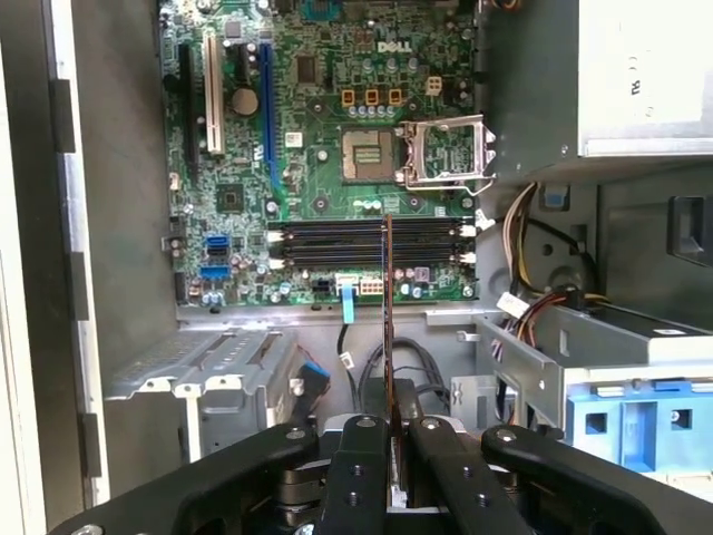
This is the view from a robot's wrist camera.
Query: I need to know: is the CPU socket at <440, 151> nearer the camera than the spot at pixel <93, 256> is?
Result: No
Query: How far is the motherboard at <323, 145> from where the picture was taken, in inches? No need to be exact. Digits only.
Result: 14
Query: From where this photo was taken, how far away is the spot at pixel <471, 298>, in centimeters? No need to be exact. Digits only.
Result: 37
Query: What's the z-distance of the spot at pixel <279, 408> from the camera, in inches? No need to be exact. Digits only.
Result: 10
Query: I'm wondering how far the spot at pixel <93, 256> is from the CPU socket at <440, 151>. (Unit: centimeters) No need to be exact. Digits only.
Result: 26
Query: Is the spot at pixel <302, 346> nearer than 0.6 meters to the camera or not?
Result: Yes
